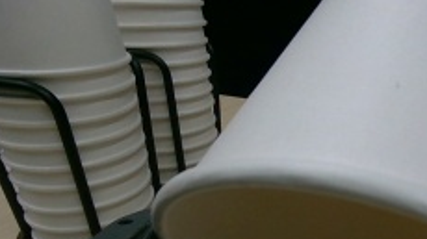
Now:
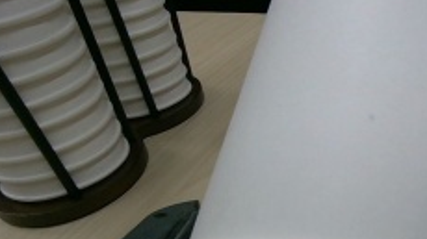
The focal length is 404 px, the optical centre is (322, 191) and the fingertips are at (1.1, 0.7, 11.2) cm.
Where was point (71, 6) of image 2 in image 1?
[137, 85]
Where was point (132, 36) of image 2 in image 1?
[180, 114]
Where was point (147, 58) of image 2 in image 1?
[188, 134]
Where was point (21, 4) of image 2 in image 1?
[101, 83]
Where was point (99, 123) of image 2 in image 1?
[138, 186]
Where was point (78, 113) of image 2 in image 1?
[124, 176]
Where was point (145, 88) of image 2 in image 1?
[181, 159]
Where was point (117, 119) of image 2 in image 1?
[152, 184]
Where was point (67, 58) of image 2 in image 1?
[126, 128]
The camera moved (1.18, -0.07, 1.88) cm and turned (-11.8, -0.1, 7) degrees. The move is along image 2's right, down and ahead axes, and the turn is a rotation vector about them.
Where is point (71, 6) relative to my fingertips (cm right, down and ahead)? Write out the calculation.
Match in image 1: (137, 85)
Lens distortion: small
Corrected for the turn = (137, 85) rotated by (11.8, 0.1, -7) degrees = (106, 16)
Shift in x = 106 − 71 = 35 px
Pixels from centre = 106 − 322 = -216 px
Depth = (focal length × move right − pixels from centre × move ahead) ÷ shift = (404 × 1.18 − (-216) × 1.88) ÷ 35 = (476.72 − (-406.08)) ÷ 35 = 882.8 ÷ 35 = 25.2 cm
Right of the camera ≈ -15.9 cm
Down from the camera ≈ -11.8 cm
Offset = (right, down, depth) − fingertips = (-15.9, -11.8, 25.2) − (1.1, 0.7, 11.2) = (-17.0, -12.5, 14.0) cm
Is that point where the fingertips would close? no
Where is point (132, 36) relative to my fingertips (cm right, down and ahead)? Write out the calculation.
Match in image 1: (180, 114)
Lens distortion: small
Corrected for the turn = (180, 114) rotated by (11.8, 0.1, -7) degrees = (158, 43)
Shift in x = 158 − 132 = 26 px
Pixels from centre = 158 − 322 = -164 px
Depth = (focal length × move right − pixels from centre × move ahead) ÷ shift = (404 × 1.18 − (-164) × 1.88) ÷ 26 = (476.72 − (-308.32)) ÷ 26 = 785.04 ÷ 26 = 30.2 cm
Right of the camera ≈ -14.4 cm
Down from the camera ≈ -11.8 cm
Offset = (right, down, depth) − fingertips = (-14.4, -11.8, 30.2) − (1.1, 0.7, 11.2) = (-15.5, -12.5, 19.0) cm
Is that point where the fingertips would close? no
